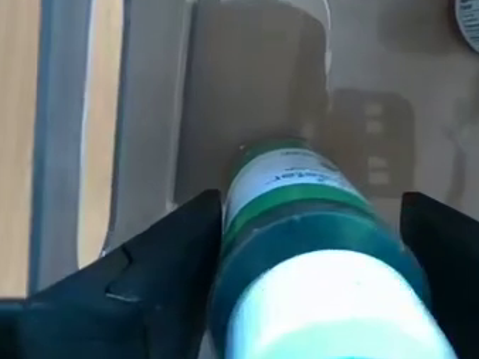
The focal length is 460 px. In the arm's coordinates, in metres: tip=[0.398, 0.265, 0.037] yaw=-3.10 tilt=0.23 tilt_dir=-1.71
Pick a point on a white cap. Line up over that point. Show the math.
White cap: pixel (340, 308)
Spot straight below the gripper: (310, 211)
Gap right in the image ≈ -0.004 m
Gap up in the image ≈ 0.007 m (measured parallel to the ground, though from here the point appears below the landing spot)
Image right, in the arm's axes = (cos(yaw), sin(yaw)) = (cos(-3.10), sin(-3.10)) = (-0.999, -0.042)
Image up, in the arm's axes = (-sin(yaw), cos(yaw)) = (0.042, -0.999)
Move = gap right × image right + gap up × image up = -0.004 × (-0.999, -0.042) + 0.007 × (0.042, -0.999) = (0.004, -0.007) m
Target = tip + move = (0.398, 0.265) + (0.004, -0.007) = (0.402, 0.258) m
Length of the move = √(0.004² + (-0.007)²) = 0.008 m
Lined up already (within 0.02 m)? 0.008 < 0.02, so yes
